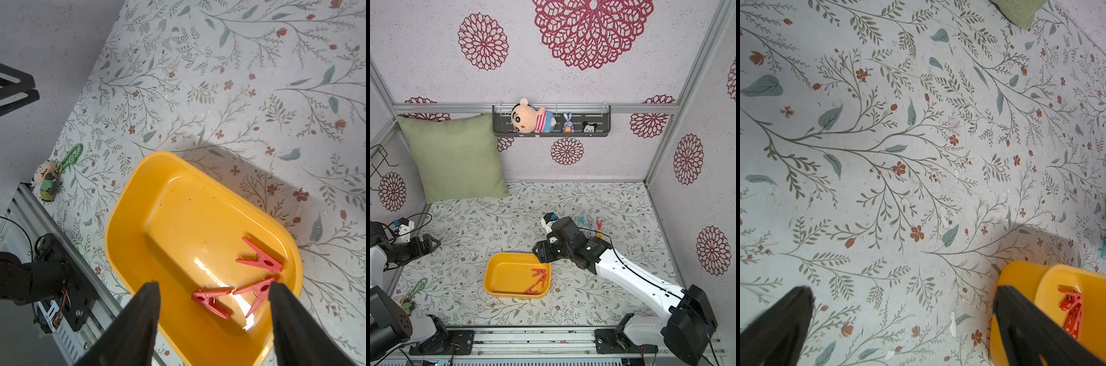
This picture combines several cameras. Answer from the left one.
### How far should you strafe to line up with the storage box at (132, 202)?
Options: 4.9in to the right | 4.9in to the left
4.9in to the left

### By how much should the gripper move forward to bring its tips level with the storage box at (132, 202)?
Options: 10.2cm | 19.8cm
19.8cm

